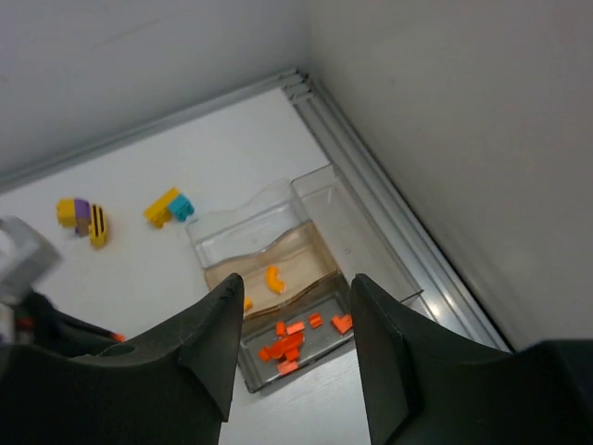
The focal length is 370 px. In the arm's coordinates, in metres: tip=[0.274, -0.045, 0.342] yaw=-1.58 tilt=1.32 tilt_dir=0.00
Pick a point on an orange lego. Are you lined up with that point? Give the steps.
Orange lego: at (297, 326)
Spot straight below the gripper: (312, 371)
Gap right in the picture ≈ -0.018 m
Gap up in the picture ≈ 0.055 m
Picture right, in the arm's axes = (cos(yaw), sin(yaw)) = (cos(-1.58), sin(-1.58)) = (-0.009, -1.000)
Picture up, in the arm's axes = (-sin(yaw), cos(yaw)) = (1.000, -0.009)
Move = gap right * picture right + gap up * picture up = -0.018 * (-0.009, -1.000) + 0.055 * (1.000, -0.009) = (0.055, 0.018) m
Target = tip + move = (0.274, -0.045) + (0.055, 0.018) = (0.329, -0.027) m
Distance to move = sqrt(0.055^2 + 0.018^2) = 0.058 m
Lined up (within 0.02 m)? 0.058 >= 0.02, so no
